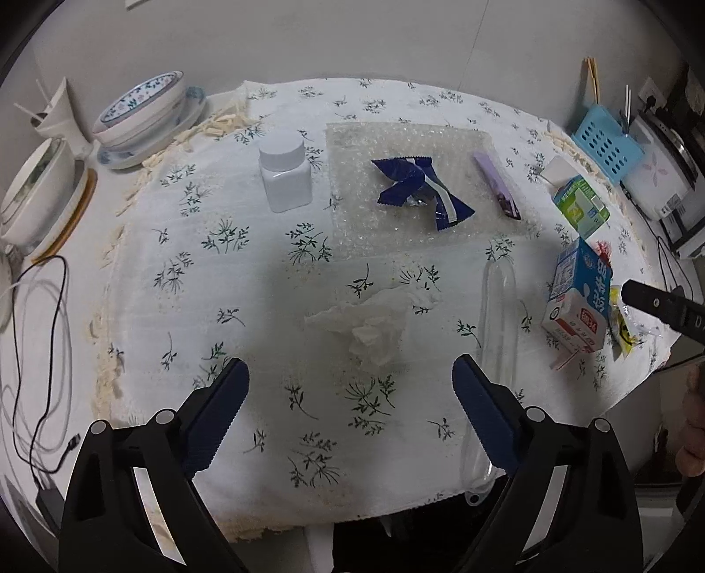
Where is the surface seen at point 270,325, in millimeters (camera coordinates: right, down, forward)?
(-60, 27, 200)

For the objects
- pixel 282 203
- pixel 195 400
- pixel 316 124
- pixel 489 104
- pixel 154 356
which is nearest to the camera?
pixel 195 400

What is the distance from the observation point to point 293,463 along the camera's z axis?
160 millimetres

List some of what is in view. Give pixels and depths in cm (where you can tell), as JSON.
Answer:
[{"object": "wadded white tissue", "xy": [375, 322], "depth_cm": 20.7}, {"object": "long clear plastic sleeve", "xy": [496, 318]}, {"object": "small white bottle", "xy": [284, 176], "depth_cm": 20.2}]

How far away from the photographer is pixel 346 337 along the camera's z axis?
0.201 meters

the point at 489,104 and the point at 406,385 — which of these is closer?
the point at 406,385

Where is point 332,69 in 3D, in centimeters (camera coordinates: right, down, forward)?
(-2.8, -36.0, 33.5)

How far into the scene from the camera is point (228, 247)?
22.3cm

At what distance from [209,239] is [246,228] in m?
0.038

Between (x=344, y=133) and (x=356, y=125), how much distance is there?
0.96 inches

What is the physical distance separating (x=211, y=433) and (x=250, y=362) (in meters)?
0.116

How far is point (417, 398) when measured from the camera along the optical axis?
18.7 centimetres

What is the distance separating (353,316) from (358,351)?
27 mm

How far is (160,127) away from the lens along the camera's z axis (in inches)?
9.37

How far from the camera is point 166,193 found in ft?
0.785

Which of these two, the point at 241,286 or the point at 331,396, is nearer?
the point at 331,396

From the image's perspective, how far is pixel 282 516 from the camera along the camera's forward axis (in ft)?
0.471

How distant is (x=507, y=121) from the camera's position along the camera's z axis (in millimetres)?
365
